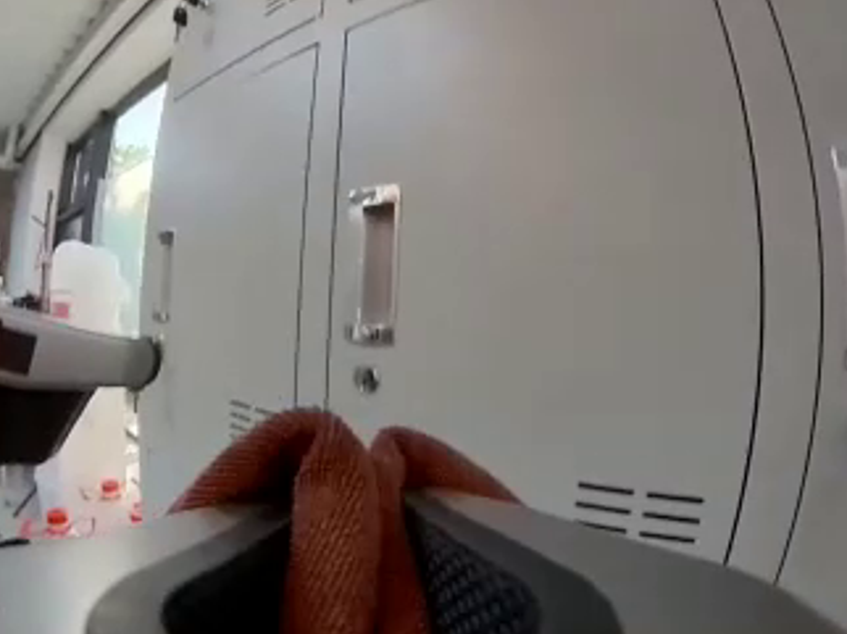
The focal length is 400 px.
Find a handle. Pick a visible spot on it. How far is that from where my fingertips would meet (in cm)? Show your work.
Where the fingertips would meet: at (343, 475), depth ≈ 10.7 cm
Handle: at (372, 203), depth ≈ 27.5 cm
Ahead = object depth - fingertip depth = 27.5 - 10.7 = 16.8 cm
Right of the fingertips ≈ 1.0 cm
Down from the fingertips ≈ -11.3 cm
Distance = √(ahead² + right² + down²) = √(16.8² + 1.0² + (-11.3)²) = 20.3 cm
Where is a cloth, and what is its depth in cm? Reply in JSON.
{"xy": [338, 606], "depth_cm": 7.0}
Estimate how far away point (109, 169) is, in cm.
255.5
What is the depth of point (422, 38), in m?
0.260
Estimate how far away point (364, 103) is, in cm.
28.5
